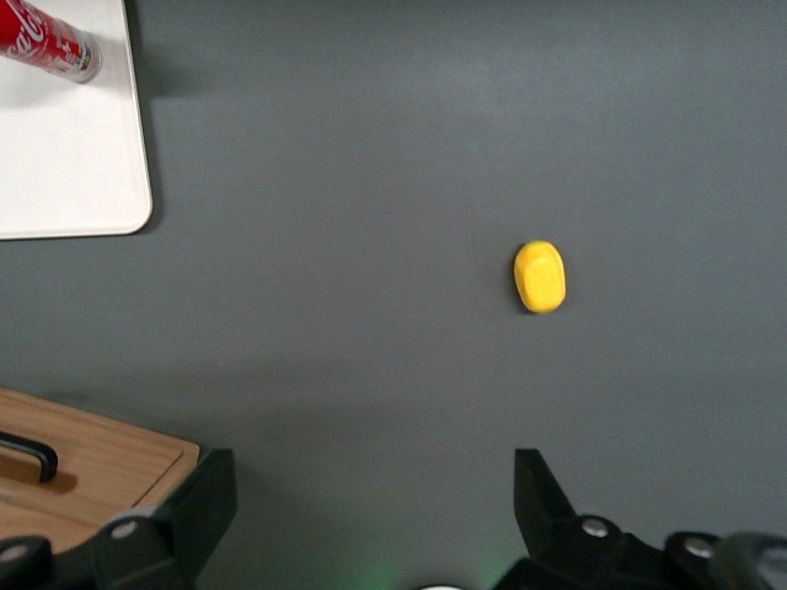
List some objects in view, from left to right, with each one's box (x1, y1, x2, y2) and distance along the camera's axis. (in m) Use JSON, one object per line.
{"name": "red soda can", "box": [0, 0, 101, 82], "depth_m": 0.394}
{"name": "white tray", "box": [0, 0, 151, 240], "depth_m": 0.514}
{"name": "wooden board", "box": [0, 388, 199, 540], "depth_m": 0.480}
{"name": "yellow oval object", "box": [514, 241, 566, 313], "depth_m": 0.501}

